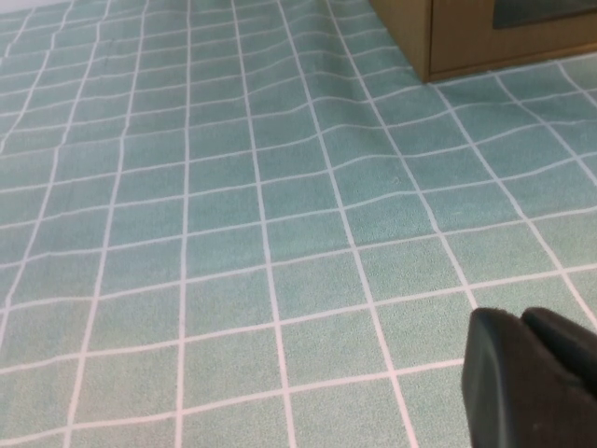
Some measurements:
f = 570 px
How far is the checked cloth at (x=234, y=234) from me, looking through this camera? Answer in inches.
11.4 inches
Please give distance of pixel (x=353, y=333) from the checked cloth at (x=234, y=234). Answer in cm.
8.9 centimeters
